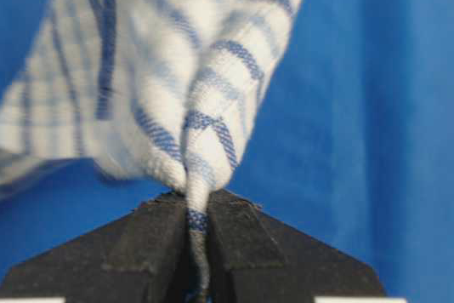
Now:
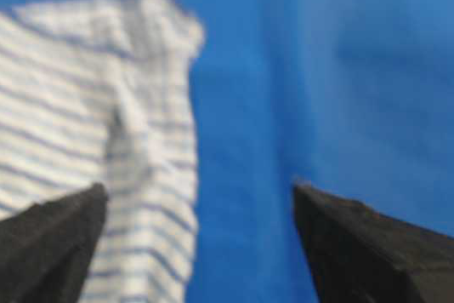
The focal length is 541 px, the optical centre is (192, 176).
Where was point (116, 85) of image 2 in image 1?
out of view
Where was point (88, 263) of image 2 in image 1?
on the gripper
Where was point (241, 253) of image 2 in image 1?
[313, 194]
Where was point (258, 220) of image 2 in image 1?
[336, 154]
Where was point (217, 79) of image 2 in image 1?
out of view
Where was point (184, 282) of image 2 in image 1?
hidden
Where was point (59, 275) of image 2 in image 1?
on the gripper
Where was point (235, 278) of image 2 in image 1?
[303, 226]
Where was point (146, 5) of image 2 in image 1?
out of view
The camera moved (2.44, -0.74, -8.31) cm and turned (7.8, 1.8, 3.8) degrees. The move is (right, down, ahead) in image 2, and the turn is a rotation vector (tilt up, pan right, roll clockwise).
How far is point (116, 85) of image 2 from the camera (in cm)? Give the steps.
Same point in image 1: out of view, so can't triangulate
Depth ≈ 40.6 cm
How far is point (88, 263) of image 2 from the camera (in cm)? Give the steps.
Same point in image 1: it moves with the camera, so can't triangulate
Depth ≈ 14.9 cm
